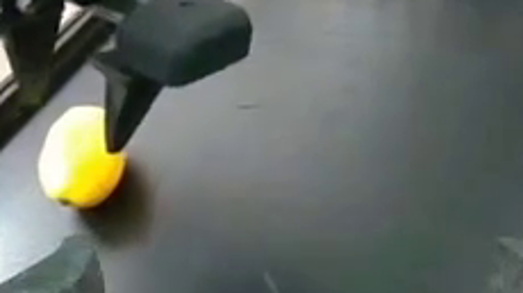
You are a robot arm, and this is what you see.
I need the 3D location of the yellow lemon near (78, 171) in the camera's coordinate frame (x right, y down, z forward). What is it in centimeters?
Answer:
(-9.0, 1.8, 42.8)
